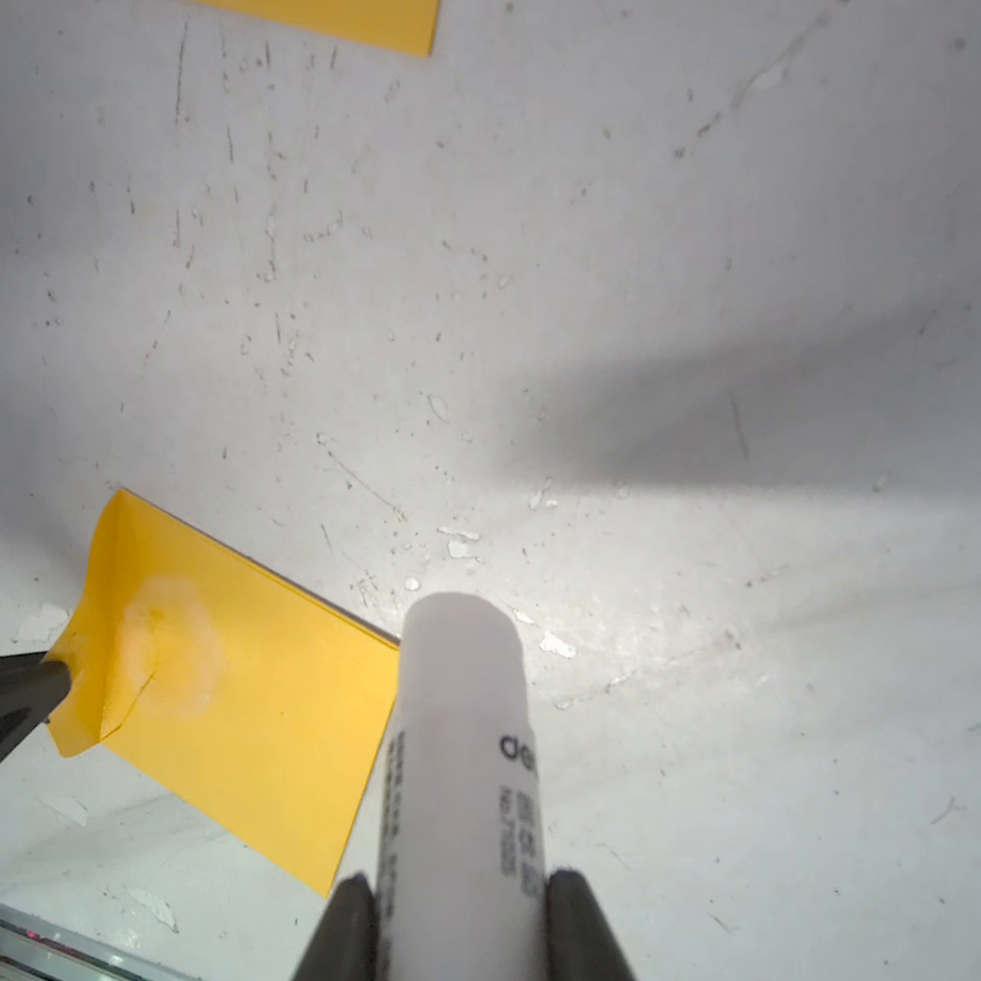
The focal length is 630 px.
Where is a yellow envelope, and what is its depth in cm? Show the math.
Position in the image: (231, 682)
Edge pixels: (75, 612), (370, 771)
Size in pixels = sqrt((370 - 75)^2 + (771 - 612)^2) = 335 px
Physical size ≈ 11.4 cm
Depth = focal length * physical size / size in pixels = 630 * 11.4 / 335 = 21.4 cm
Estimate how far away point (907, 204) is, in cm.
11.7
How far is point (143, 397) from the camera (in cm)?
19.3
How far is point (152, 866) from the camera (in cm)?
27.6
